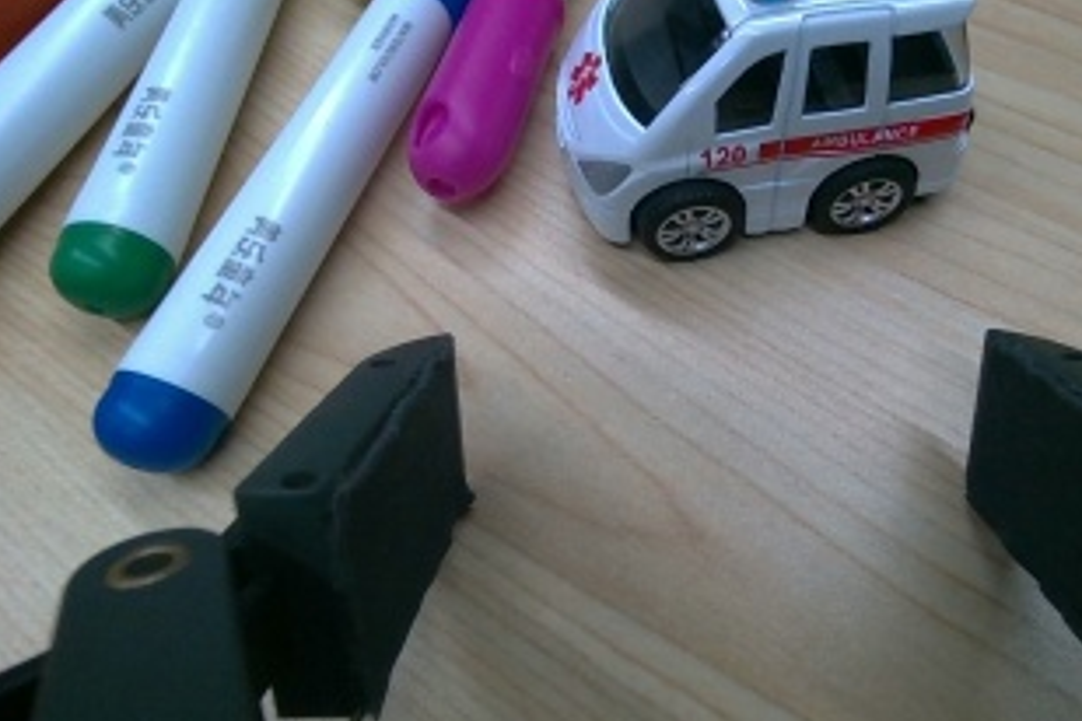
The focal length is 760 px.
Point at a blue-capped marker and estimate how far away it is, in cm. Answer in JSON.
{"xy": [197, 351], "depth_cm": 10.0}
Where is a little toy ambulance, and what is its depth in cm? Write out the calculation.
Position in the image: (765, 85)
Edges: (558, 82), (971, 82)
Size in pixels = 971 - 558 = 413 px
Real size: about 6.1 cm
Depth = focal length * real size / size in pixels = 760 * 6.1 / 413 = 11.2 cm
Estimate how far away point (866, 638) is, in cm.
9.5
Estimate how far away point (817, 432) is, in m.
0.11
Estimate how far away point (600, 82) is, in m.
0.11
